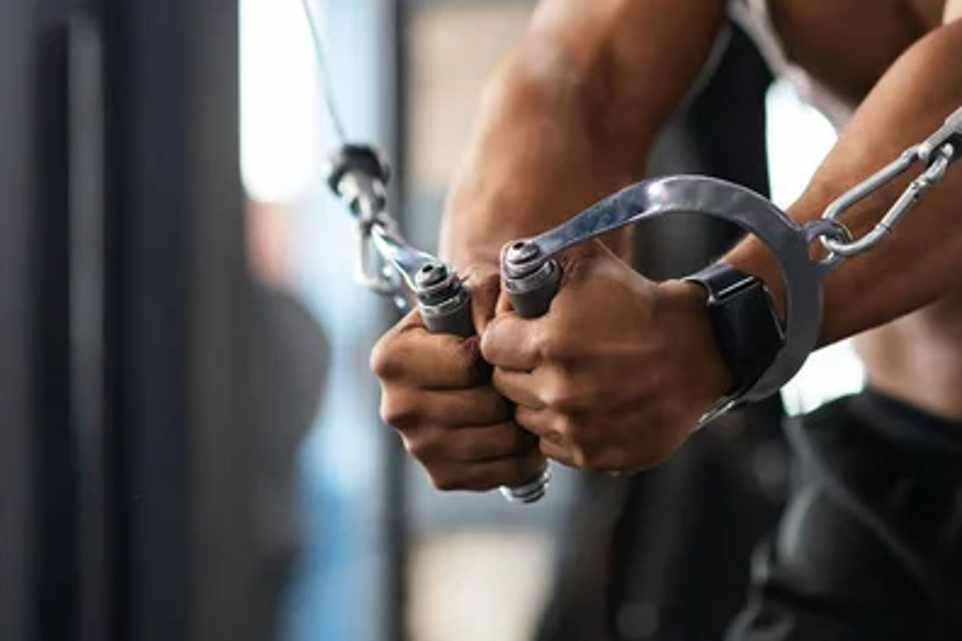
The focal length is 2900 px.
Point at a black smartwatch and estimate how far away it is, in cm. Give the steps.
Location: (742, 326)
Opposite edges: (730, 265), (751, 387)
Size in the image = √((751 − 730)² + (387 − 265)²) = 124 px
Actual size ≈ 6.1 cm
Depth = focal length × actual size / size in the image = 2900 × 6.1 / 124 = 142.7 cm
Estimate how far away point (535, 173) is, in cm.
161.7
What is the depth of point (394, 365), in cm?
142.2
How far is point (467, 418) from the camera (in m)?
1.420
